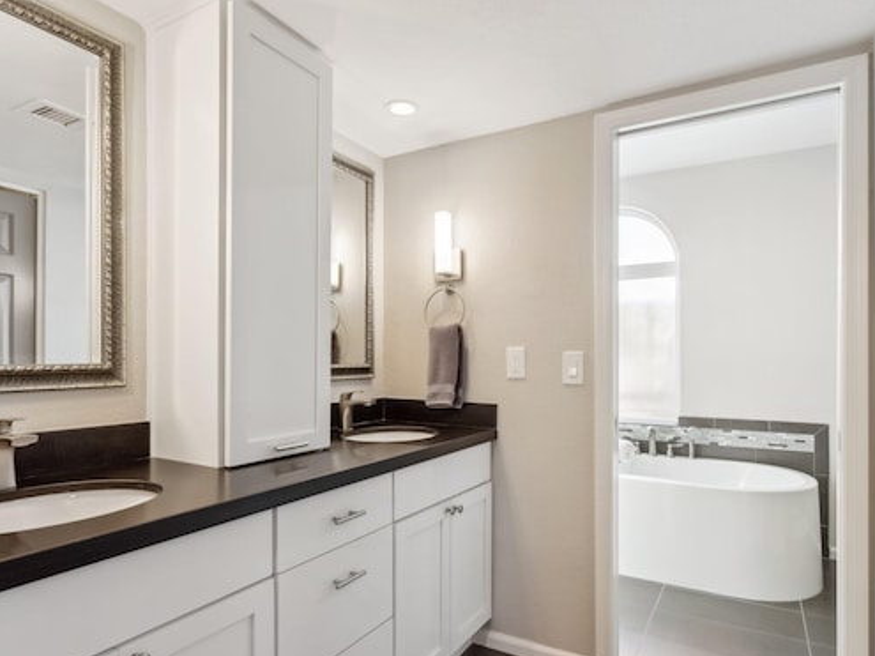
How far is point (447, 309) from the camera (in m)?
2.317
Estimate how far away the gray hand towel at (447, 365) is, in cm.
226.0
